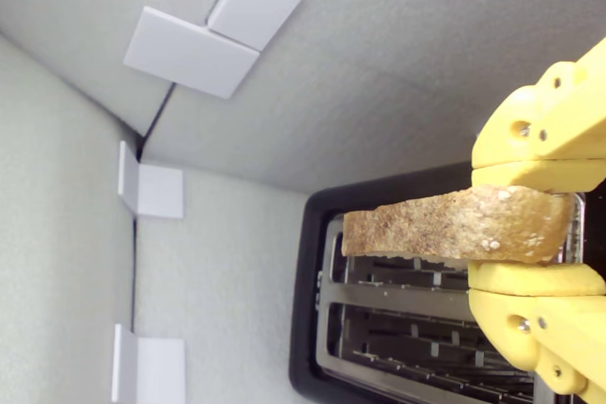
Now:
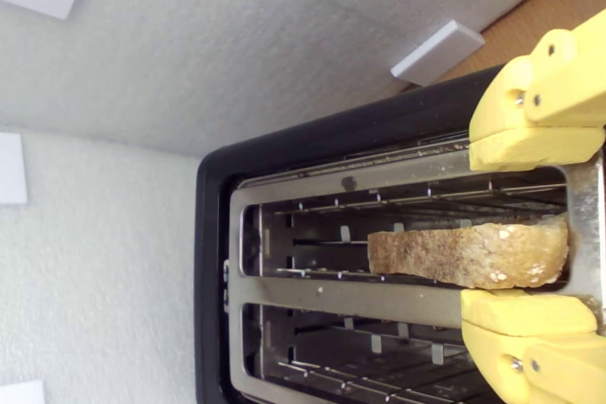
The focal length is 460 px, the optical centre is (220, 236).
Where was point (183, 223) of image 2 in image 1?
[289, 244]
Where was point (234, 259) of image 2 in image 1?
[326, 271]
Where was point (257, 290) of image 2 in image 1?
[341, 293]
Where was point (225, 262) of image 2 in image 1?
[319, 273]
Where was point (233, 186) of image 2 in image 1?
[331, 217]
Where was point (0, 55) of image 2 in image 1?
[182, 120]
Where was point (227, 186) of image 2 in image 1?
[326, 217]
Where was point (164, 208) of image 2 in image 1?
[276, 231]
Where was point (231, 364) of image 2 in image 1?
[317, 347]
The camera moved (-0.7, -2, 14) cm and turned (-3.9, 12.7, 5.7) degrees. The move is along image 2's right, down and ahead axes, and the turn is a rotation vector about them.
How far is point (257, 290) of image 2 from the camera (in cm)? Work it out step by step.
Same point in image 1: (341, 293)
Lens distortion: small
Without the rotation = (341, 293) rotated by (3.9, -12.7, -5.7) degrees = (239, 253)
Disparity in y = 253 - 290 = -37 px
Pixels from centre = 253 - 236 = 17 px
Depth = (focal length * move down - pixels from centre * move ahead) / disparity = (460 * (-2) - 17 * 14) / (-37) = (-920 - 238) / (-37) = -1158 / (-37) = 31.3 cm
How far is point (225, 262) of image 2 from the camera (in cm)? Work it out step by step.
Same point in image 1: (319, 273)
Lens distortion: small
Without the rotation = (319, 273) rotated by (3.9, -12.7, -5.7) degrees = (217, 236)
Disparity in y = 236 - 262 = -26 px
Pixels from centre = 236 - 236 = 0 px
Depth = (focal length * move down - pixels from centre * move ahead) / disparity = (460 * (-2) - 0 * 14) / (-26) = (-920 - 0) / (-26) = -920 / (-26) = 35.4 cm
